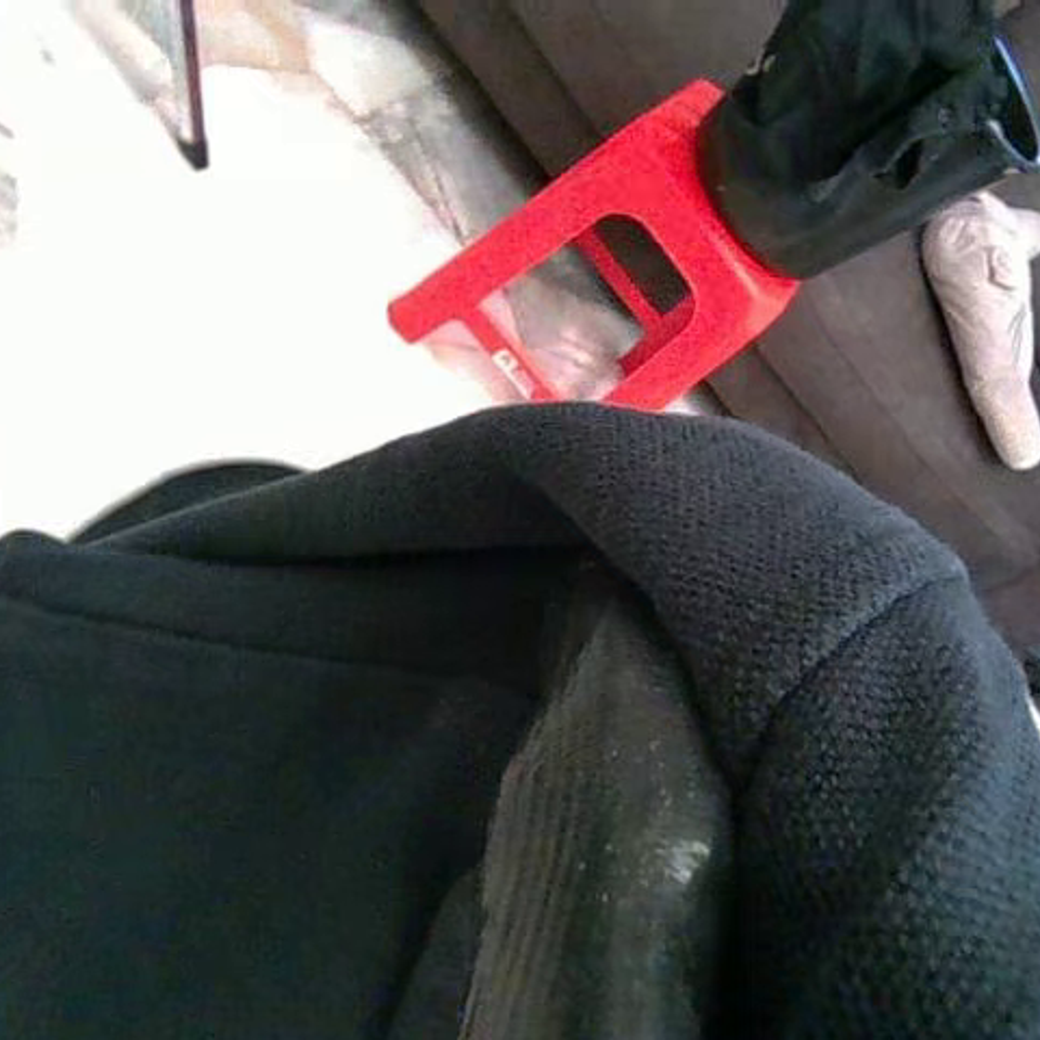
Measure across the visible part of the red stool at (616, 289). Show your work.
Real span ≈ 27.2 cm
Edge pixels: (543, 191), (690, 387)
Span in the image = sqrt((690 - 543)^2 + (387 - 191)^2) = 245 px
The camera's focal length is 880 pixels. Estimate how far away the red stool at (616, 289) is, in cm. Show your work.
Depth = focal length * real span / span in the image = 880 * 27.2 / 245 = 97.7 cm
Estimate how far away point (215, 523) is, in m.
0.113
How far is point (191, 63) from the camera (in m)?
0.906
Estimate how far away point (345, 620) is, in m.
0.104
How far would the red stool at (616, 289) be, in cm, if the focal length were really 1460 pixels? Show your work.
Depth = focal length * real span / span in the image = 1460 * 27.2 / 245 = 162.1 cm
